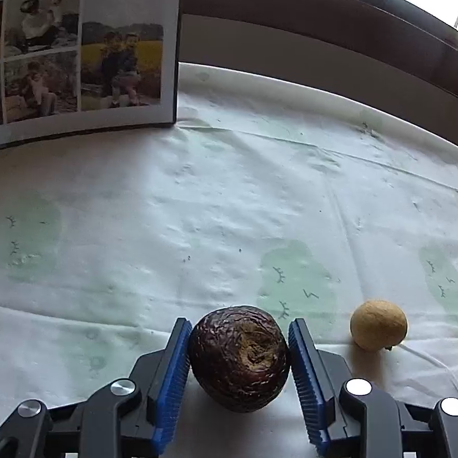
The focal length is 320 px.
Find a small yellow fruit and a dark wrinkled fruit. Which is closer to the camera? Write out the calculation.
Small yellow fruit: at (378, 325), depth ≈ 13.8 cm
Dark wrinkled fruit: at (238, 358), depth ≈ 10.3 cm
Depths: 10.3 < 13.8
Answer: dark wrinkled fruit
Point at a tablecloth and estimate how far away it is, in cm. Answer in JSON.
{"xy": [137, 246], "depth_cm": 16.4}
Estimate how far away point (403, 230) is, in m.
0.225
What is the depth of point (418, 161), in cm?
32.7
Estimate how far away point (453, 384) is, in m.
0.141
